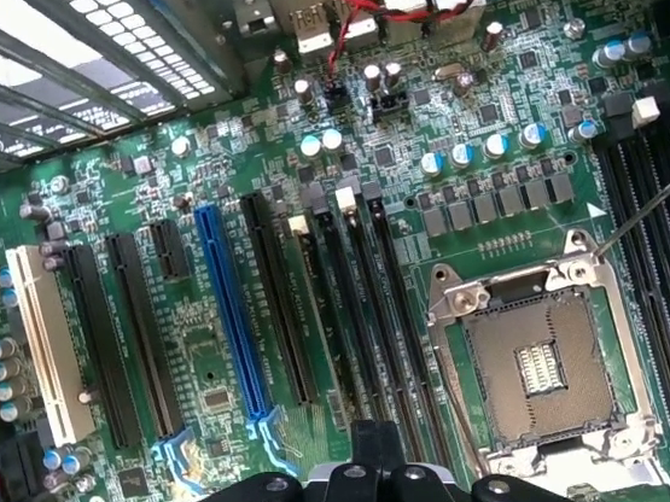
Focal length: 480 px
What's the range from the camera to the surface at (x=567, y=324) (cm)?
approximately 19.1 cm
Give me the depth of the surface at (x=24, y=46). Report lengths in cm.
approximately 13.3 cm
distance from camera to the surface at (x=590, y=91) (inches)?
approximately 7.5 in
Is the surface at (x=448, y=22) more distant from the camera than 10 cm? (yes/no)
yes
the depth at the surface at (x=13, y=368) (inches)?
approximately 8.3 in
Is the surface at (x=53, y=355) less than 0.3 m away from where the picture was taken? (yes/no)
yes
